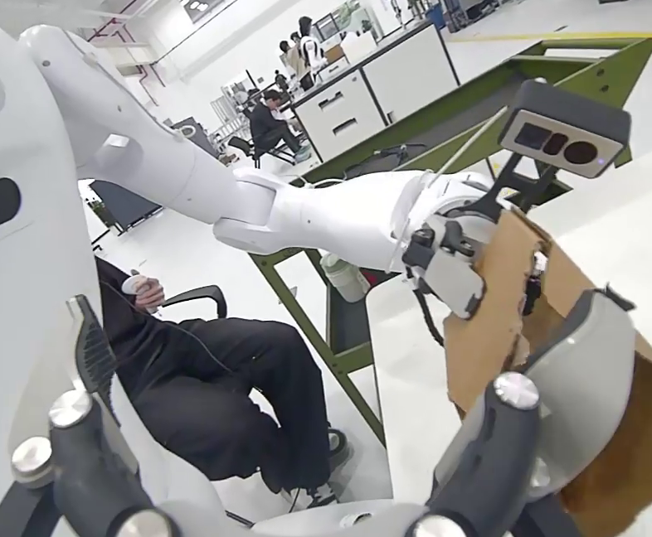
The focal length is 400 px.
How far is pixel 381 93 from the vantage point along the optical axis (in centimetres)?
174.2

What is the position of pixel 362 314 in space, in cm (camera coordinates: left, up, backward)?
(-7.8, -11.9, -99.5)

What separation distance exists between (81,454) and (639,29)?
12.956 feet

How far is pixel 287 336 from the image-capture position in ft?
3.203

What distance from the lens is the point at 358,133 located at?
1.800 m

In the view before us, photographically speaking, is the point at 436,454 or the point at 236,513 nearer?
the point at 436,454

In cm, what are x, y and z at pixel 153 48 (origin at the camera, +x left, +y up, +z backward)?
(268.1, 336.1, -590.8)

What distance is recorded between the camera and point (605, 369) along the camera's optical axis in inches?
3.18

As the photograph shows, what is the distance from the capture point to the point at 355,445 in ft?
3.889

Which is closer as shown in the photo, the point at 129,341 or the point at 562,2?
the point at 129,341

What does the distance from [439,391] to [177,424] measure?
23.90 inches

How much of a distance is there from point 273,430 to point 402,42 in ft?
5.220

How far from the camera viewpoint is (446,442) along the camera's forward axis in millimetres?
453

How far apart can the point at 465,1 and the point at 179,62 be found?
4.210 metres

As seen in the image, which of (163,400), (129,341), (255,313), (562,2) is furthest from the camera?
(562,2)

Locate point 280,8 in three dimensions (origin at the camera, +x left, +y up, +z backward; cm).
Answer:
(70.2, 376.6, -571.3)

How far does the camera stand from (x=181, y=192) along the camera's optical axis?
0.462 meters

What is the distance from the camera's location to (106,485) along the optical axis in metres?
0.063

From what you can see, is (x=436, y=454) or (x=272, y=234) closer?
(x=436, y=454)

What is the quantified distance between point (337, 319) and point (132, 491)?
3.128ft

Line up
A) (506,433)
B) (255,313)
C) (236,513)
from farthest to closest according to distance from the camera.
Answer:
(255,313), (236,513), (506,433)

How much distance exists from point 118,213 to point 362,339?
4.789 metres

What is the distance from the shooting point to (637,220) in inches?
21.76
